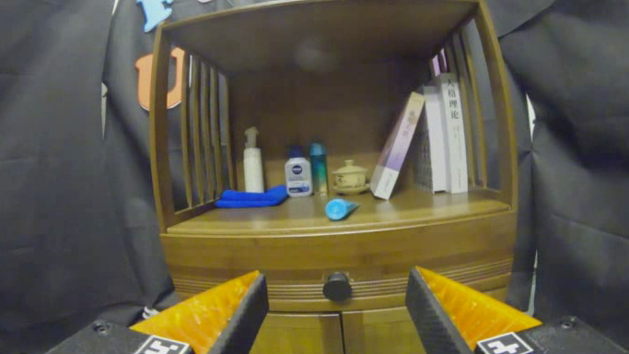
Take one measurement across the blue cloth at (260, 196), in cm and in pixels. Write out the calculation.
Physical size ≈ 15.4 cm
Edge pixels: (216, 201), (287, 194)
Size in the image = √((287 − 216)² + (201 − 194)²) = 71 px
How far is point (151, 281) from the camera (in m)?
1.027
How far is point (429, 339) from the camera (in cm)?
9.9
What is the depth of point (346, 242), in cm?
37.5
